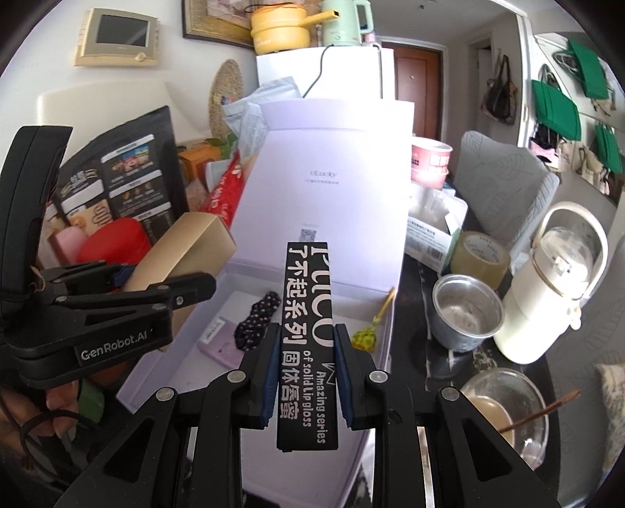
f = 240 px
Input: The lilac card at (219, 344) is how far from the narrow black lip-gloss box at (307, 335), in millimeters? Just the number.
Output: 183
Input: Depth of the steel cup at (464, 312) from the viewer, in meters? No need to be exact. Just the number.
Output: 0.27
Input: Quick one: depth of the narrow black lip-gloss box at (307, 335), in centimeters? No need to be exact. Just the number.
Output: 11
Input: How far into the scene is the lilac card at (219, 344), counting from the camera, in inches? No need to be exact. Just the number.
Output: 10
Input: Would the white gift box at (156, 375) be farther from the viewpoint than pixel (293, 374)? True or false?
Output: true
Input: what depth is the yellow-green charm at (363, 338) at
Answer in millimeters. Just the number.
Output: 238
